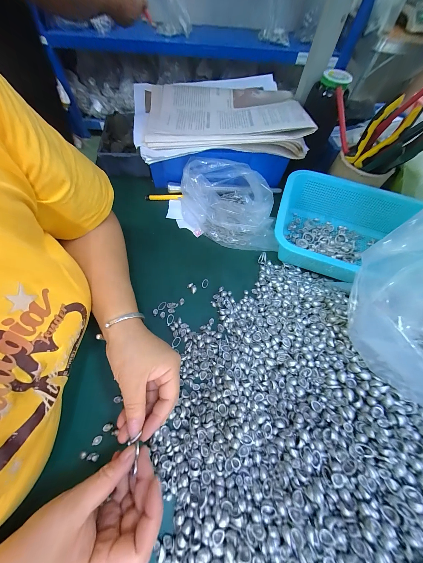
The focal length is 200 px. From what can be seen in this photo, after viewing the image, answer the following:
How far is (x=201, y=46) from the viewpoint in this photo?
1621 millimetres

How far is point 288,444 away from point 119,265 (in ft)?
0.952

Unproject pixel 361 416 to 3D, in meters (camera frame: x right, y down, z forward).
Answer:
(0.158, 0.143, 0.215)

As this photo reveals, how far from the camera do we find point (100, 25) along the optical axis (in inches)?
68.18

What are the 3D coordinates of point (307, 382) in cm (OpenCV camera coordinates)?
(11.8, 12.4, 25.2)

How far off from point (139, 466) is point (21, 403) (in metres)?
0.118

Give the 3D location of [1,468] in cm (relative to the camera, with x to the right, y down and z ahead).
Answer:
(-15.5, 13.8, 15.0)

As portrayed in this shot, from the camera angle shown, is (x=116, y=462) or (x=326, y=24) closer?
(x=116, y=462)

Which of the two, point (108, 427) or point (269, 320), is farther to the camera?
point (269, 320)

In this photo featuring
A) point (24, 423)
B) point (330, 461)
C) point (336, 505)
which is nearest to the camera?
point (24, 423)

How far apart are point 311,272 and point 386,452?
0.240 m

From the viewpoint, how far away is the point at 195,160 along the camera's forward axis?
0.361 m

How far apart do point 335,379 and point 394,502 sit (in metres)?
0.103

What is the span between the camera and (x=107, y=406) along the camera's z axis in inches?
9.94

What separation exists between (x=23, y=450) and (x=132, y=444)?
0.085 m

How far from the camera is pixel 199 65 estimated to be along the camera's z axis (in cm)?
171.7

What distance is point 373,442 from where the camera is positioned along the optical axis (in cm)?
20.4

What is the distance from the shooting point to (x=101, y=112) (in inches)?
73.32

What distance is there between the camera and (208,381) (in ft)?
0.893

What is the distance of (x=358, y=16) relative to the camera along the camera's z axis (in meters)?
1.036

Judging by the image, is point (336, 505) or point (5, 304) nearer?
point (5, 304)

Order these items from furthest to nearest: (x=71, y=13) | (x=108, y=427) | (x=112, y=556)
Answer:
(x=71, y=13)
(x=108, y=427)
(x=112, y=556)

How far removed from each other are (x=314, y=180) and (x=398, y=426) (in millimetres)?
367
